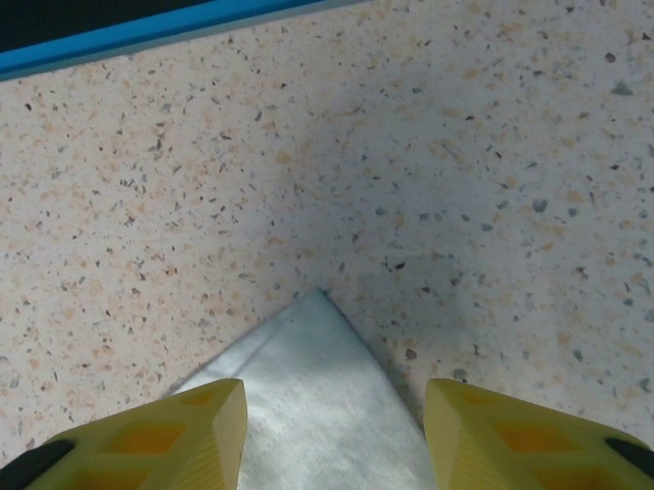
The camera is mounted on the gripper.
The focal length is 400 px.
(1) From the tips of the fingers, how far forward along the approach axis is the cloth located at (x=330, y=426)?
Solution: Approximately 1.2 centimetres
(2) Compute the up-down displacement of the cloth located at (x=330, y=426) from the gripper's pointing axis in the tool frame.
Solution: 2.5 centimetres down
